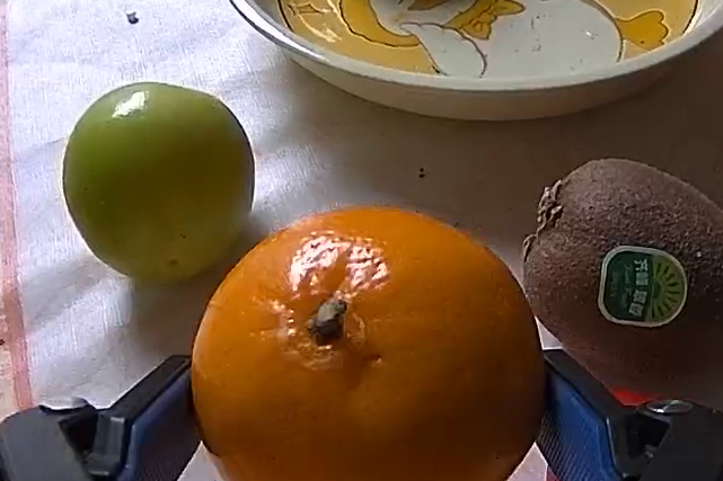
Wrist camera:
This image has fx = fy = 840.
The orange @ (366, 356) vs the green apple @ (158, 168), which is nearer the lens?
the orange

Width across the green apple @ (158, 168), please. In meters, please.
0.053 m

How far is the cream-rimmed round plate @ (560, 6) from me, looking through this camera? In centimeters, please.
29.7 cm

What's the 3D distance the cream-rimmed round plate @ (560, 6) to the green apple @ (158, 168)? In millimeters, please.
161 mm

